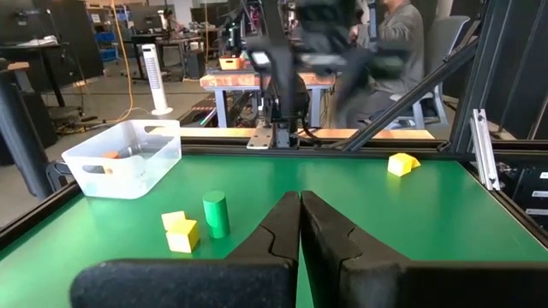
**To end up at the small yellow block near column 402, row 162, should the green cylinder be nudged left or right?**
Right

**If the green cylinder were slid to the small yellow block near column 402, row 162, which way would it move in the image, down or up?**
Up

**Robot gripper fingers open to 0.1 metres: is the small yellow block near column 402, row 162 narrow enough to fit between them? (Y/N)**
Y

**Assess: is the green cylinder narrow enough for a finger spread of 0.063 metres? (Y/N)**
Y

